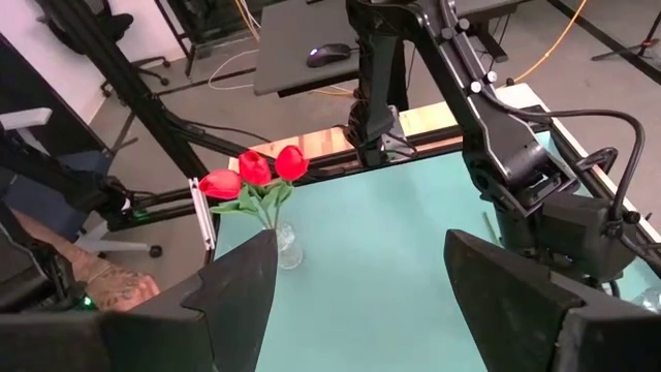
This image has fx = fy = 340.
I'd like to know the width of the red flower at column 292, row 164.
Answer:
approximately 3.5 centimetres
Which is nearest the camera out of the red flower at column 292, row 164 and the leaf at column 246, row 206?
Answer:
the red flower
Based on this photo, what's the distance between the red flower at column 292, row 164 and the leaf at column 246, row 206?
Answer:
approximately 11.0 centimetres
